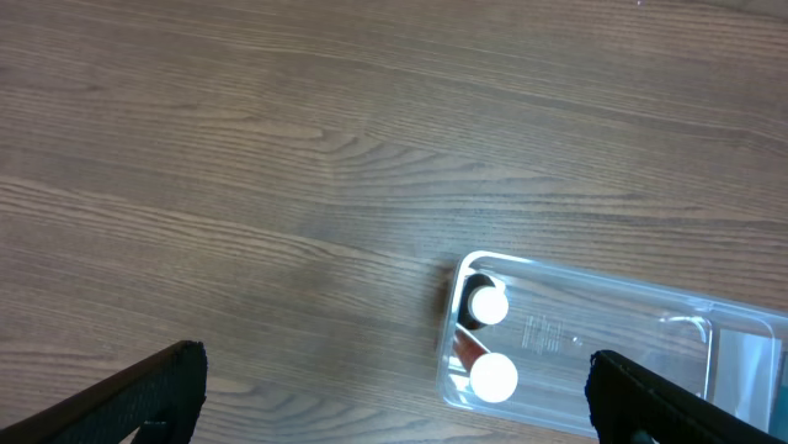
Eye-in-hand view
Quick check: the white cap at (494, 371) wider than 8 cm? (Y/N)
N

What's the range from the camera to the white cap at (494, 371) in centimeters? Roughly is fine.
about 29 cm

